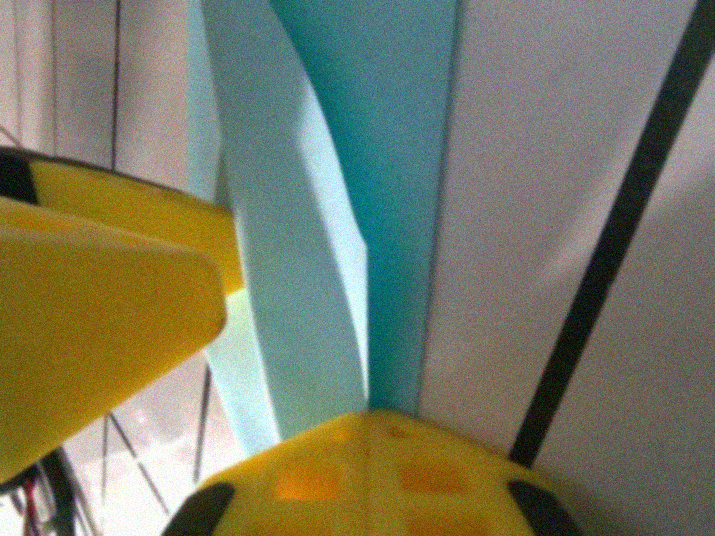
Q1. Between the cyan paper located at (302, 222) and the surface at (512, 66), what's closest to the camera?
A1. Of the cyan paper located at (302, 222) and the surface at (512, 66), the shallower in depth is the surface at (512, 66).

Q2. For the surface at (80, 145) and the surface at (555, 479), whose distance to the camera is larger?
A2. Of the surface at (80, 145) and the surface at (555, 479), the one farther from the camera is the surface at (80, 145).

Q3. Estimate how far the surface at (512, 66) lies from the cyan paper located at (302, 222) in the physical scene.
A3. The actual distance between the cyan paper located at (302, 222) and the surface at (512, 66) is close to 51 mm.

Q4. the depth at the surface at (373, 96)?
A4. The picture puts the surface at (373, 96) at a depth of 87 mm.

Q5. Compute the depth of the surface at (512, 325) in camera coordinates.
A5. The depth of the surface at (512, 325) is 73 mm.

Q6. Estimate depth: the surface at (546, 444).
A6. Looking through the camera, the surface at (546, 444) is about 70 mm away.

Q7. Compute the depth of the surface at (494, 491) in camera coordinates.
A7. The depth of the surface at (494, 491) is 60 mm.

